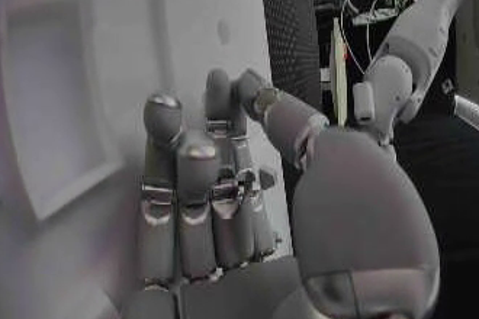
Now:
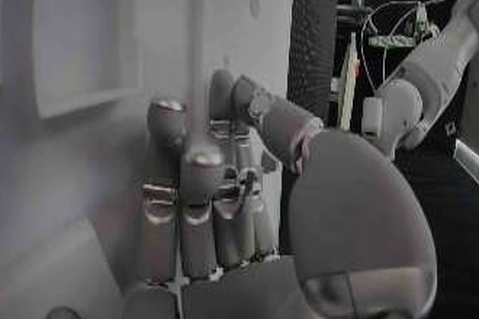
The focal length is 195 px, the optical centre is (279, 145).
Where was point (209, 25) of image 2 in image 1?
[180, 70]
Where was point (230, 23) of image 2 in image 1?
[200, 60]
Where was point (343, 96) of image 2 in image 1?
[335, 83]
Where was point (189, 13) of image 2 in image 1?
[157, 66]
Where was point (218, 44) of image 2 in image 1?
[192, 84]
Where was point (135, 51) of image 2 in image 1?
[112, 123]
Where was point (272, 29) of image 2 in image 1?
[246, 48]
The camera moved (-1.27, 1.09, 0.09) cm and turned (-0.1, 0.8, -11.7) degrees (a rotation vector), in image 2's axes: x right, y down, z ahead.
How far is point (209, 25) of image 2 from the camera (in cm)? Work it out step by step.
In image 1: (180, 70)
Lens distortion: too large to triangulate
Depth ~ 12.0 cm
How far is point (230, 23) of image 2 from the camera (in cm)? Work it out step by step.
In image 1: (200, 60)
Lens distortion: too large to triangulate
Depth ~ 13.8 cm
